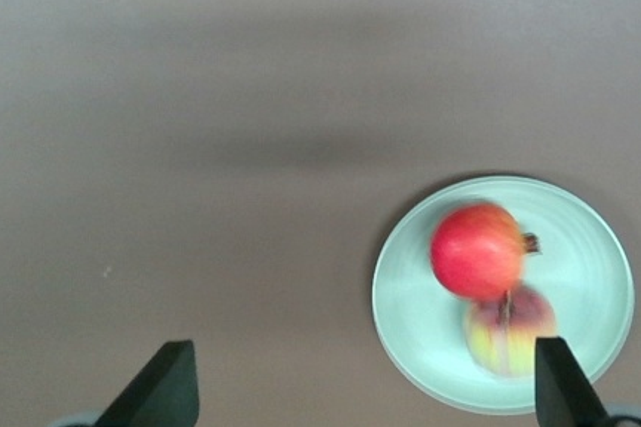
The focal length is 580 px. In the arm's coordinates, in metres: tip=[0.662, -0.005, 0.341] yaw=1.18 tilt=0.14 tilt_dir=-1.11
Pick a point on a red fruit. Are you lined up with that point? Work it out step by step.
Red fruit: at (481, 246)
Where the gripper would land: (424, 121)
Error right in the image ≈ 0.046 m
Error up in the image ≈ -0.082 m
Image right, in the arm's axes = (cos(yaw), sin(yaw)) = (cos(1.18), sin(1.18)) = (0.381, 0.925)
Image up, in the arm's axes = (-sin(yaw), cos(yaw)) = (-0.925, 0.381)
Move = error right × image right + error up × image up = 0.046 × (0.381, 0.925) + (-0.082) × (-0.925, 0.381) = (0.093, 0.011) m
Target = tip + move = (0.662, -0.005) + (0.093, 0.011) = (0.755, 0.006) m
Length of the move = √(0.093² + 0.011²) = 0.094 m
Lined up (within 0.02 m)? 0.094 ≥ 0.02, so no
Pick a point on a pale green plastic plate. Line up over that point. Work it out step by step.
Pale green plastic plate: at (580, 270)
Where the gripper would land: (424, 121)
Error right in the image ≈ 0.137 m
Error up in the image ≈ -0.132 m
Image right, in the arm's axes = (cos(yaw), sin(yaw)) = (cos(1.18), sin(1.18)) = (0.381, 0.925)
Image up, in the arm's axes = (-sin(yaw), cos(yaw)) = (-0.925, 0.381)
Move = error right × image right + error up × image up = 0.137 × (0.381, 0.925) + (-0.132) × (-0.925, 0.381) = (0.174, 0.076) m
Target = tip + move = (0.662, -0.005) + (0.174, 0.076) = (0.836, 0.071) m
Length of the move = √(0.174² + 0.076²) = 0.190 m
Already lined up (within 0.02 m)? 0.190 ≥ 0.02, so no
